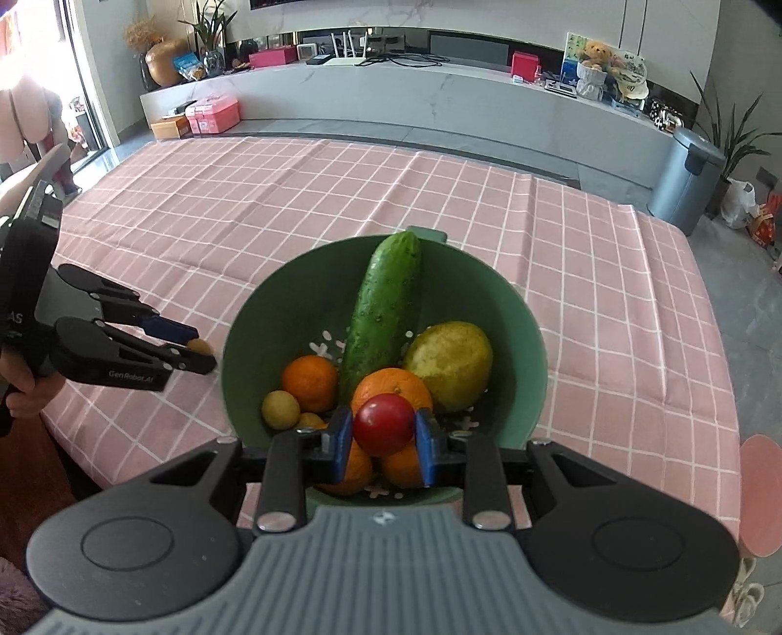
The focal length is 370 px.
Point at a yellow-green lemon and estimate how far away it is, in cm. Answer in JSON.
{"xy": [451, 364], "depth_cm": 21.9}
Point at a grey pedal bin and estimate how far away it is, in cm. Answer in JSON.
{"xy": [684, 180], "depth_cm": 91.7}
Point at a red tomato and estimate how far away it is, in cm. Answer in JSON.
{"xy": [384, 424], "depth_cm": 14.3}
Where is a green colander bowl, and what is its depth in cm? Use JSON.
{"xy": [528, 352], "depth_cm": 21.5}
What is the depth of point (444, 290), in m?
0.271
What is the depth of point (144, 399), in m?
0.268
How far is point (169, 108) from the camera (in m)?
1.827
